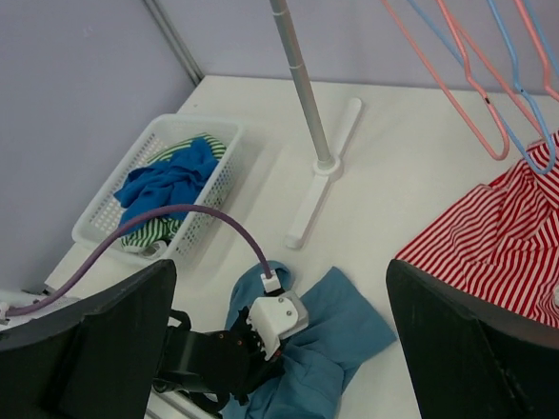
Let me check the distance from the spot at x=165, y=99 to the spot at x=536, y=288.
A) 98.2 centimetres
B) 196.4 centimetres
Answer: A
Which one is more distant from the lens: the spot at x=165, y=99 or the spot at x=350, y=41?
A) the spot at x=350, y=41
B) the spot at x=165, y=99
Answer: B
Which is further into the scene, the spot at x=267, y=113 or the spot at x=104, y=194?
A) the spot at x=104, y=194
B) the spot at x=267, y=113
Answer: B
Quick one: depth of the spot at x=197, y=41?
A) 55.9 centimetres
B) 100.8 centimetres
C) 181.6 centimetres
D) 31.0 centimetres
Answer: B
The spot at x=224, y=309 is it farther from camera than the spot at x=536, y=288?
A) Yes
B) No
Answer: A
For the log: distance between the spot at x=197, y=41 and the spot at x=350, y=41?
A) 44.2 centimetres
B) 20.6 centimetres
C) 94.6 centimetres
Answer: A
